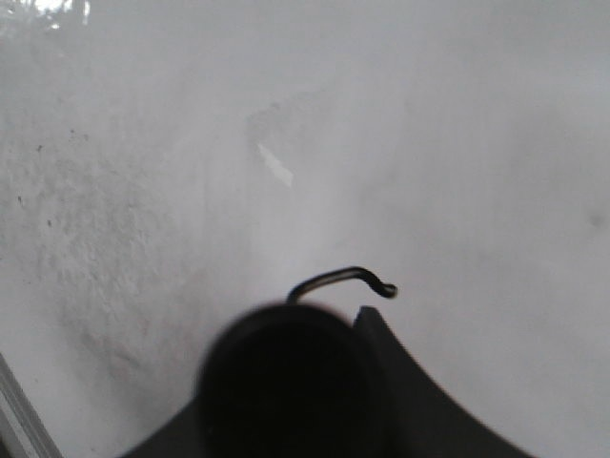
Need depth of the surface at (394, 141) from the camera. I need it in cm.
16.3cm
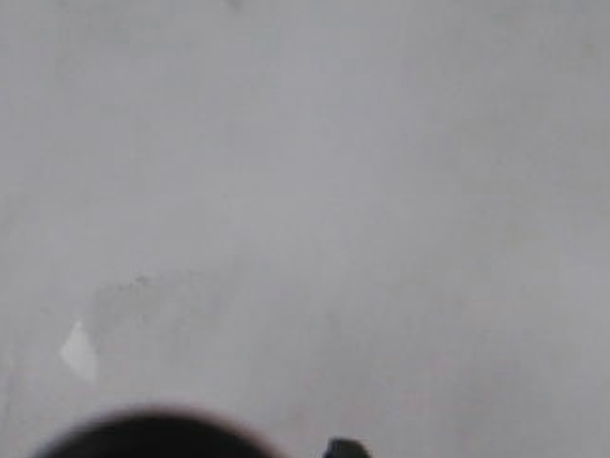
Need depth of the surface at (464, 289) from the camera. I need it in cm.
22.5cm
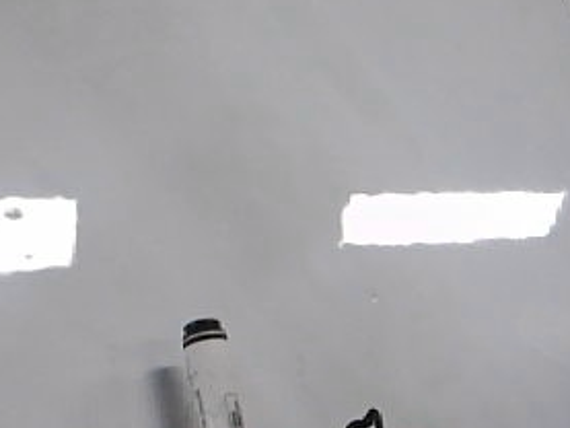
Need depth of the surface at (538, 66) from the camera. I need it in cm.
64.7cm
